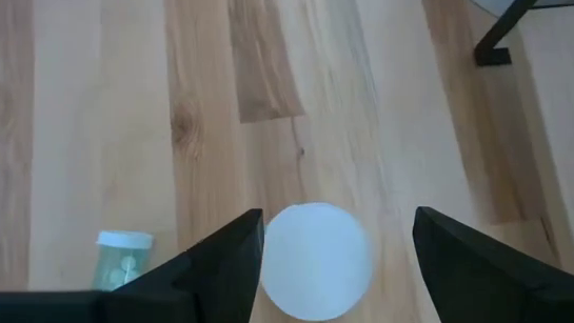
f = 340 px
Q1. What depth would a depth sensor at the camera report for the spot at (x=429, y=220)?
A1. Approx. 91 mm.

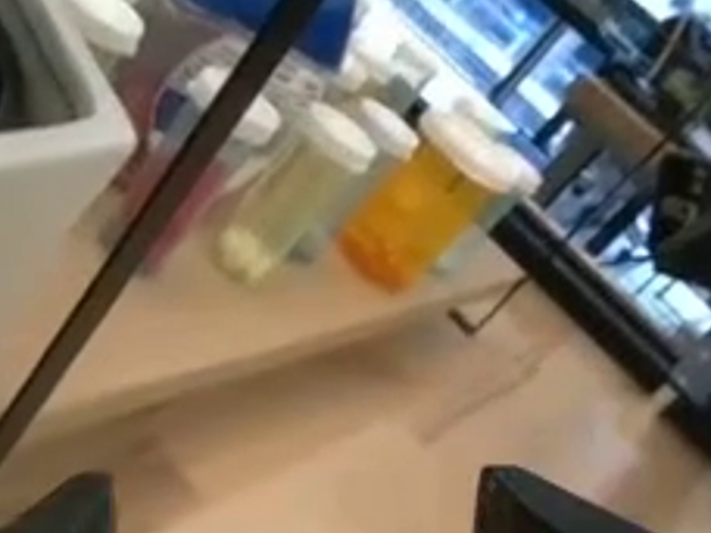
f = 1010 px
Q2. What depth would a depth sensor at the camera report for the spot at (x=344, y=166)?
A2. Approx. 317 mm.

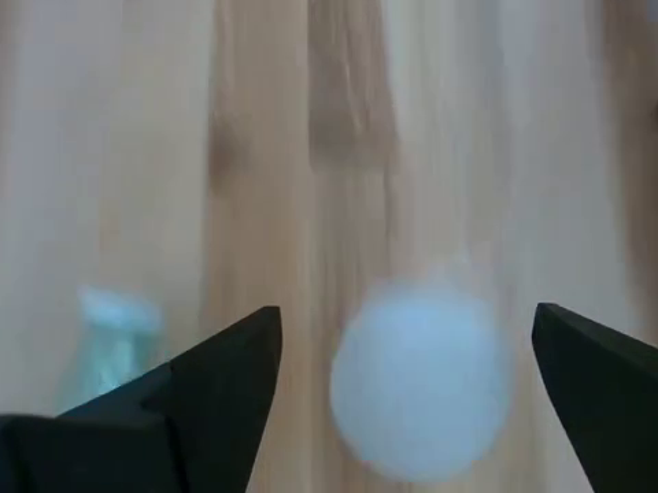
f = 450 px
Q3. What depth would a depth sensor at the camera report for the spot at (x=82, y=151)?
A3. Approx. 201 mm.

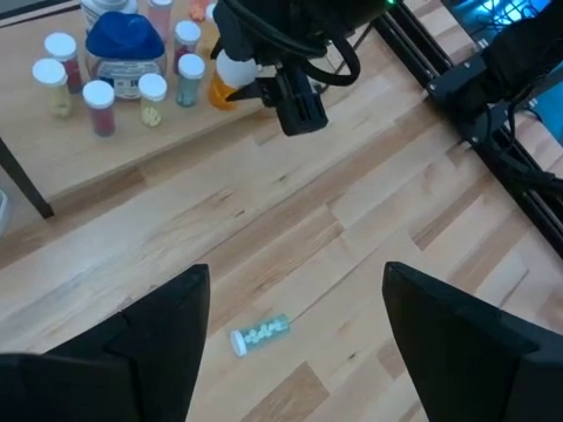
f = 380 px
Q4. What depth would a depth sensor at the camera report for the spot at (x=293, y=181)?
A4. Approx. 504 mm.

